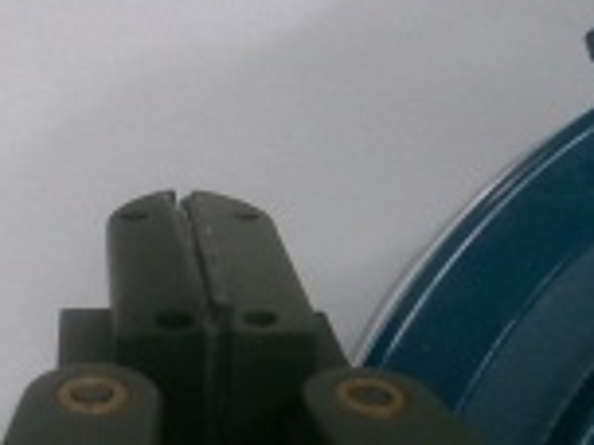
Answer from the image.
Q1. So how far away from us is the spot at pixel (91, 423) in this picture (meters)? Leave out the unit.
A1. 0.071

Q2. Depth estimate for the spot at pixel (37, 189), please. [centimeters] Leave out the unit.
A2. 14.3

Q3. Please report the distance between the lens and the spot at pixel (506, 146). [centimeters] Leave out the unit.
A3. 16.1

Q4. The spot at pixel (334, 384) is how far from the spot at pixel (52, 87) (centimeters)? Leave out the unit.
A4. 9.3

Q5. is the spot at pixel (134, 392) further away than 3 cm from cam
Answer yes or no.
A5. yes

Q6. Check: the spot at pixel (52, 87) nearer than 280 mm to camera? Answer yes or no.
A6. yes

